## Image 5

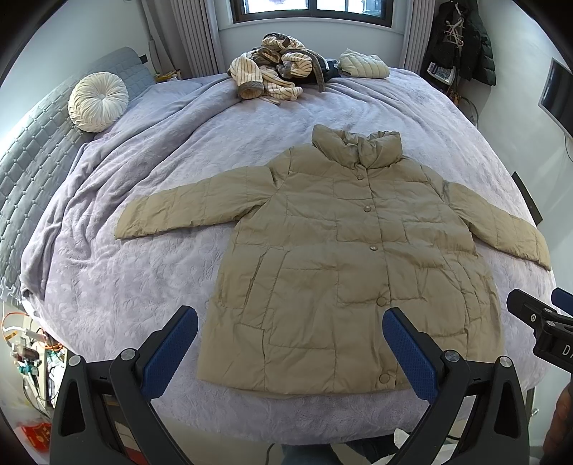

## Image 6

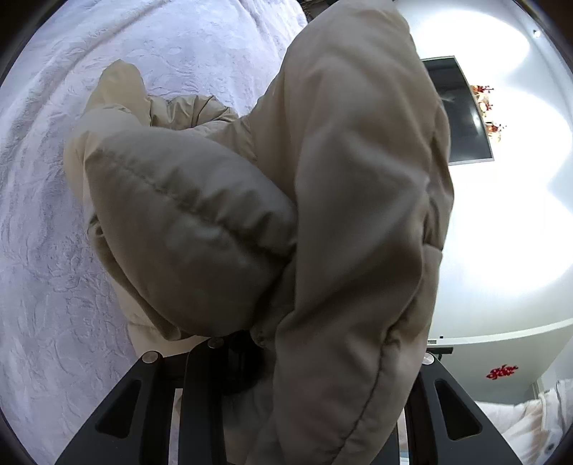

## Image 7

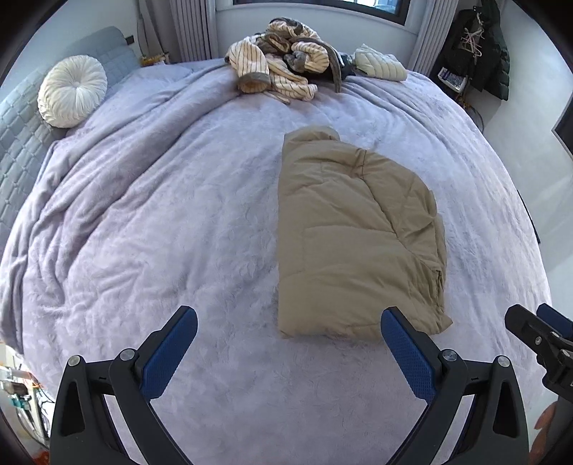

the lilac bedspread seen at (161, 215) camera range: 0.387 m
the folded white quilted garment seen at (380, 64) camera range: 0.720 m
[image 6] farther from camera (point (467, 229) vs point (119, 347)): point (467, 229)
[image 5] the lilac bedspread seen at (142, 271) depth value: 0.398 m
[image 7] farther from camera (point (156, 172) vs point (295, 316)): point (156, 172)
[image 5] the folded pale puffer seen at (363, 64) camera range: 0.814 m
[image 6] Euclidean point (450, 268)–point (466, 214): 0.365 m
